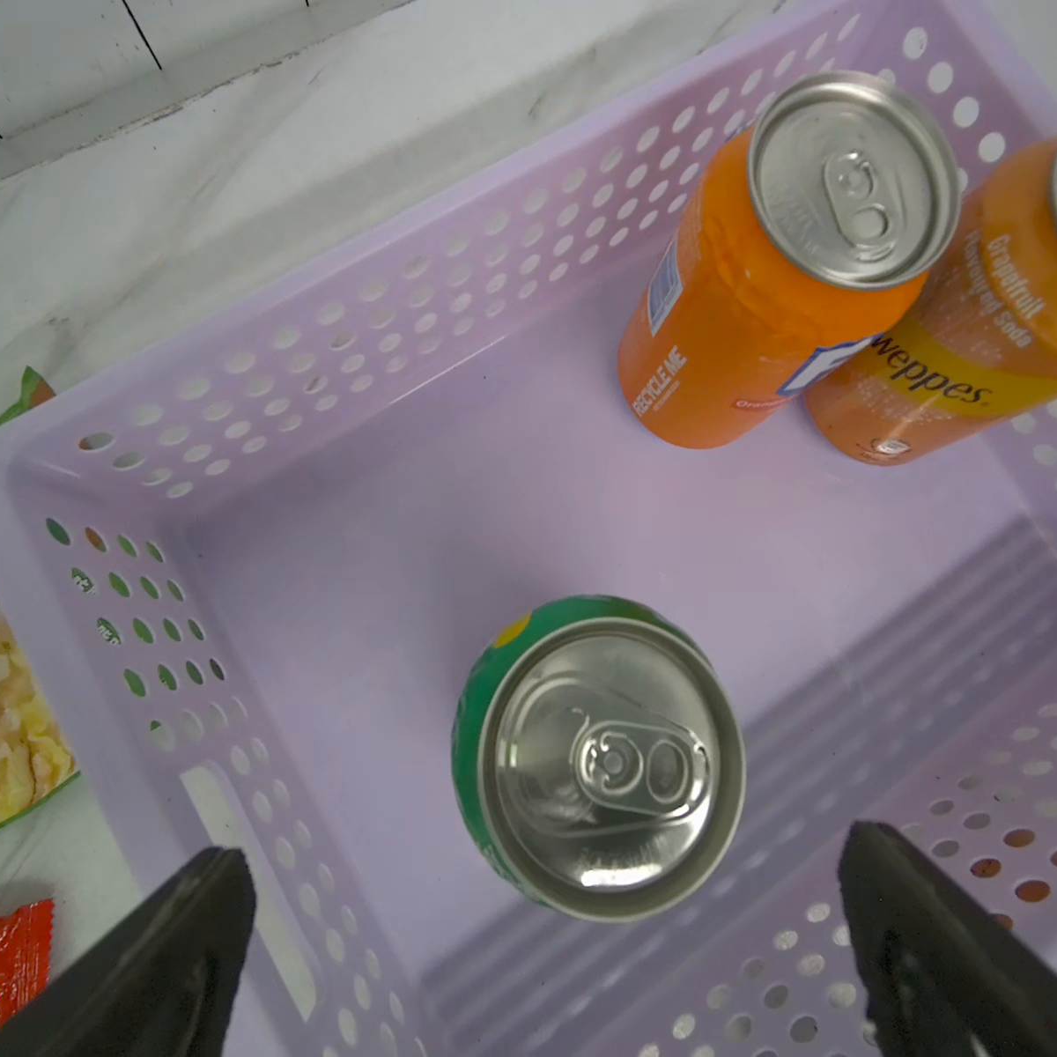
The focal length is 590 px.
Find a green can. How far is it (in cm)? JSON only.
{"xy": [597, 735], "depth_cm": 12.6}
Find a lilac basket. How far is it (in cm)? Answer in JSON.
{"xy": [1008, 632], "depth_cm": 24.6}
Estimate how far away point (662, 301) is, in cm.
18.9
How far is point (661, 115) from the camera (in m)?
0.18
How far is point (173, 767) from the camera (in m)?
0.15
